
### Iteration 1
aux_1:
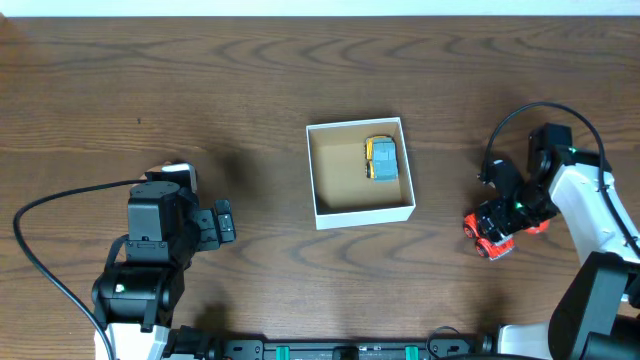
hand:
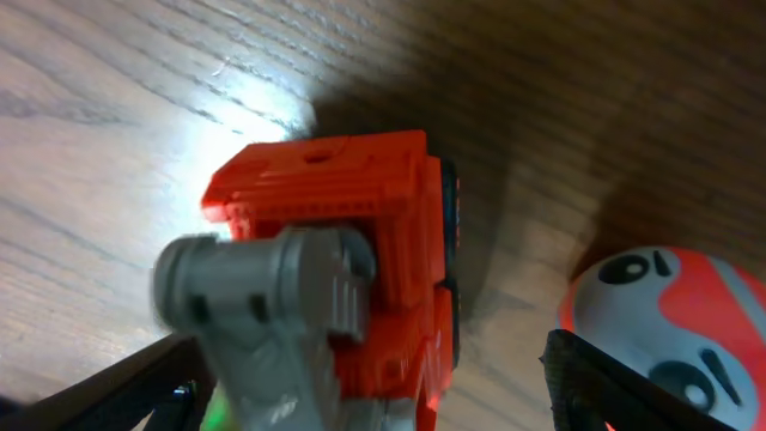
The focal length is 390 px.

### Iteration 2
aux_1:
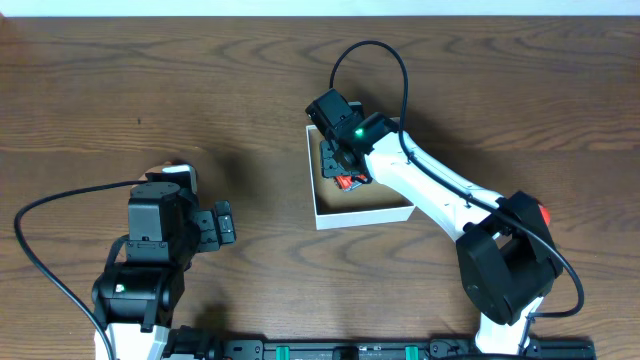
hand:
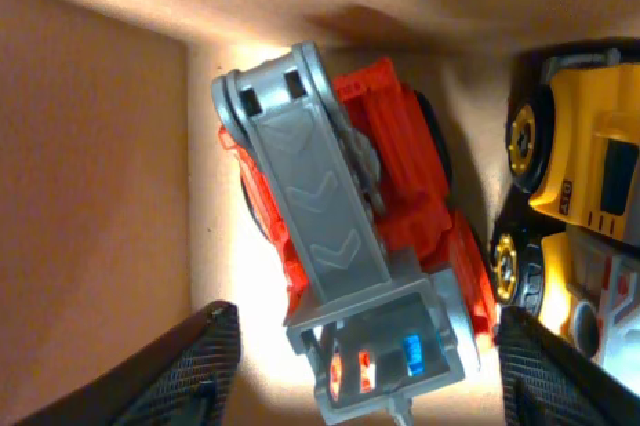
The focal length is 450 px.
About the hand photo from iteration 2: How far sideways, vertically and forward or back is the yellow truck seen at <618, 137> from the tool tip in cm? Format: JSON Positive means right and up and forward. {"right_cm": 6.0, "up_cm": 3.6, "forward_cm": 2.9}
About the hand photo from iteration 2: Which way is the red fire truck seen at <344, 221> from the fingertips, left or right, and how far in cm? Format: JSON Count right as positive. {"right_cm": -0.5}
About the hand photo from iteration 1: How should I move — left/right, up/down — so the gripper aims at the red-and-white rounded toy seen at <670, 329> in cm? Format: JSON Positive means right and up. {"right_cm": 6.9, "up_cm": 0.9}
